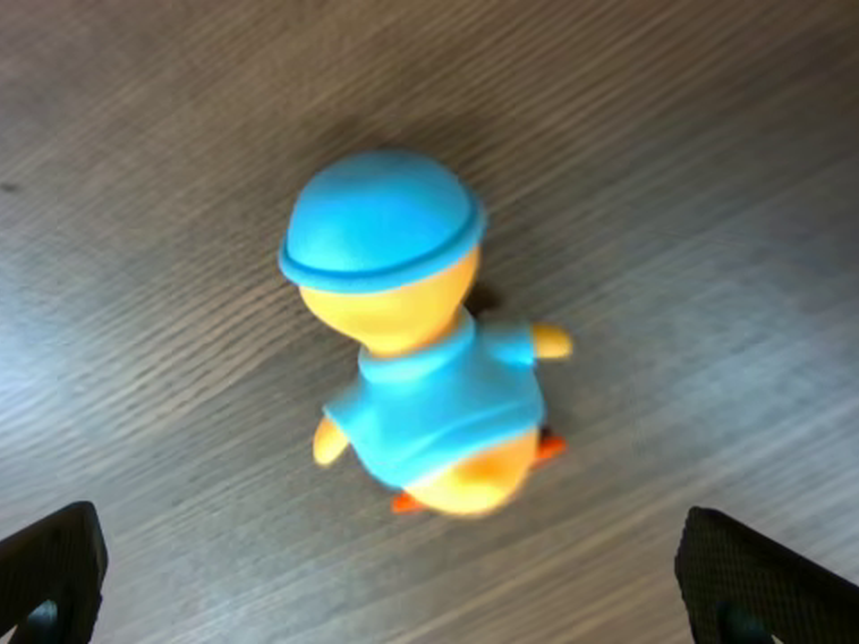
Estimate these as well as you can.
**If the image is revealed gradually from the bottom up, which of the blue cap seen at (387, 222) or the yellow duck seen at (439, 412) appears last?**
The blue cap.

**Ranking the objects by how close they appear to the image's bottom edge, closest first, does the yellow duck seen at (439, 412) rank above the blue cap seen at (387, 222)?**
Yes.

